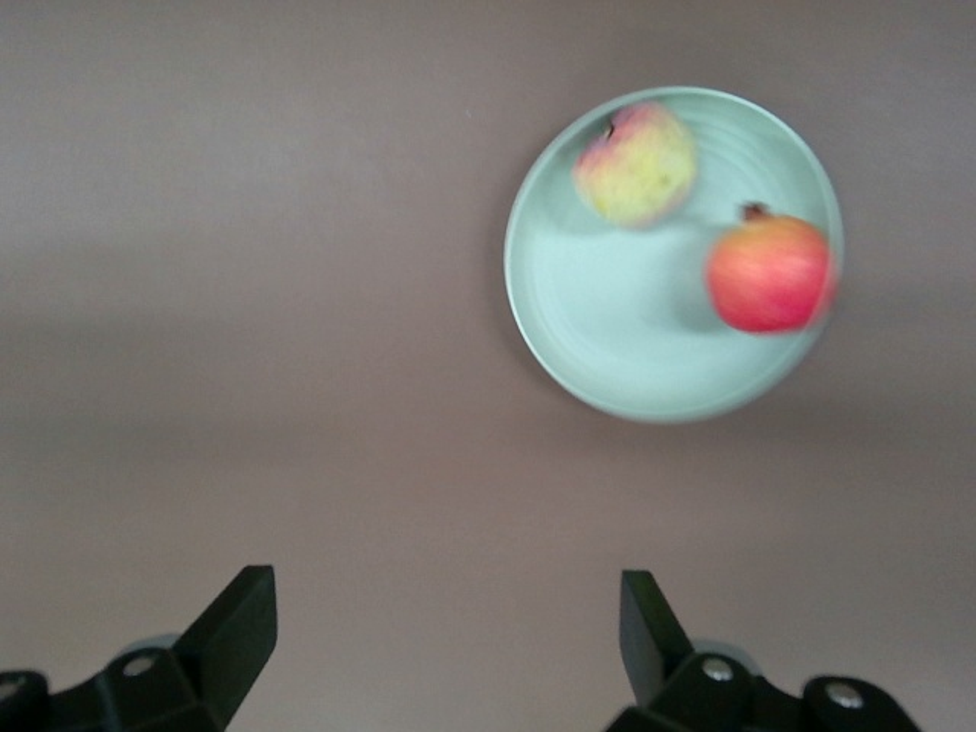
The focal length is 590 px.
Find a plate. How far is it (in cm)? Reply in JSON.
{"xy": [615, 316], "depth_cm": 42.7}
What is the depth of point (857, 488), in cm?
44.7
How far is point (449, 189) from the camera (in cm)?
42.2
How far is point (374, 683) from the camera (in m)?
0.535
